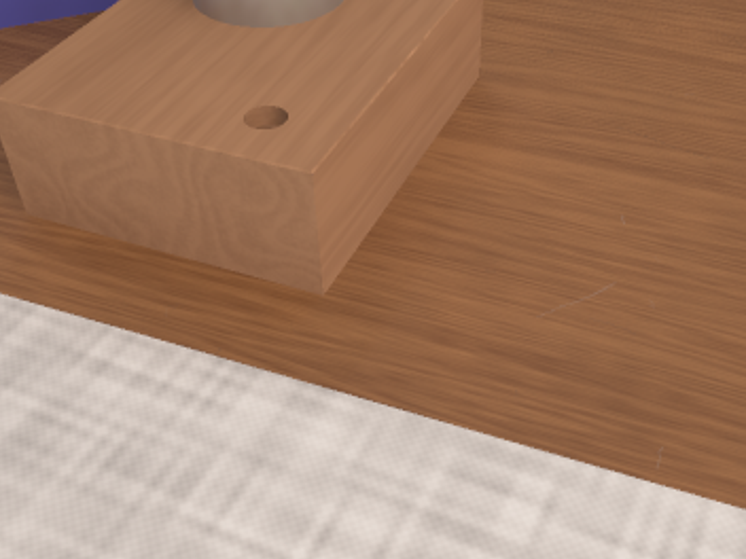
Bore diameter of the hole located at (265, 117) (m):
0.011
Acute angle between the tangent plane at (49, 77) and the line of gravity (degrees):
90
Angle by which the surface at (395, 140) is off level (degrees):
90
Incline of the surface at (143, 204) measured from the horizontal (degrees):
90
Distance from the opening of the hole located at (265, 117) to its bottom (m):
0.005
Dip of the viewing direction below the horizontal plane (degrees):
41
